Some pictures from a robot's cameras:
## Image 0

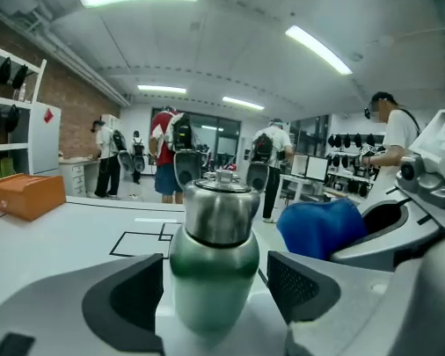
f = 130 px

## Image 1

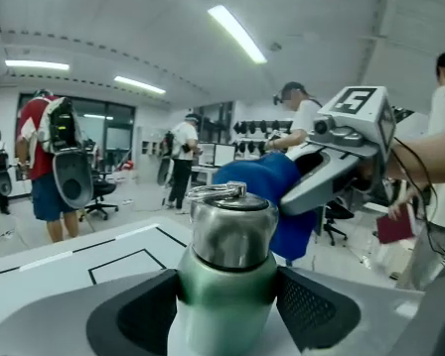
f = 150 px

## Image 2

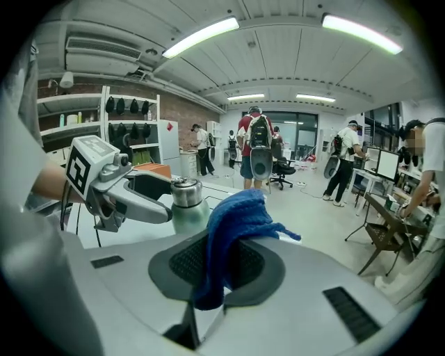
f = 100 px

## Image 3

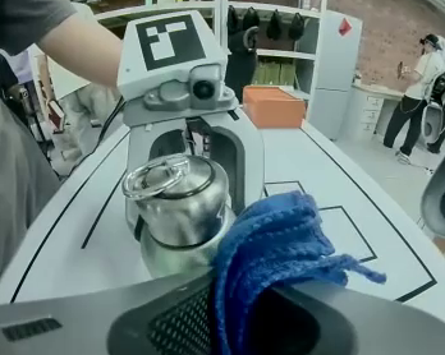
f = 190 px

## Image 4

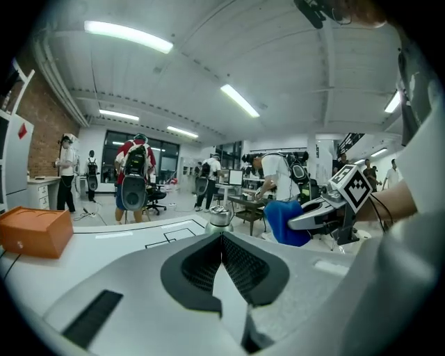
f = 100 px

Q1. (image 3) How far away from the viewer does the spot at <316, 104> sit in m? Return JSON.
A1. {"estimate_m": 1.99}

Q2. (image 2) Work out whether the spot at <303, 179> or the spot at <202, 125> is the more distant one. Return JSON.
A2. {"estimate": "spot at <202, 125>"}

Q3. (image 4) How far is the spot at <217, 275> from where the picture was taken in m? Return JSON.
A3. {"estimate_m": 0.19}

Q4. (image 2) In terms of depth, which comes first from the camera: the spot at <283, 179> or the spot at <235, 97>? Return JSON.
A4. {"estimate": "spot at <283, 179>"}

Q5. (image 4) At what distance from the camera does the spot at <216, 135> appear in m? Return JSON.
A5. {"estimate_m": 4.35}

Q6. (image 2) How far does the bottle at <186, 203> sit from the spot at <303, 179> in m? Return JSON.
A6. {"estimate_m": 3.70}

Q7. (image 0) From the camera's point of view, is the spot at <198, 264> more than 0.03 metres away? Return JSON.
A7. {"estimate": true}

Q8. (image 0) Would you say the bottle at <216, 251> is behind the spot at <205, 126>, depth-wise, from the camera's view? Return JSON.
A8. {"estimate": false}

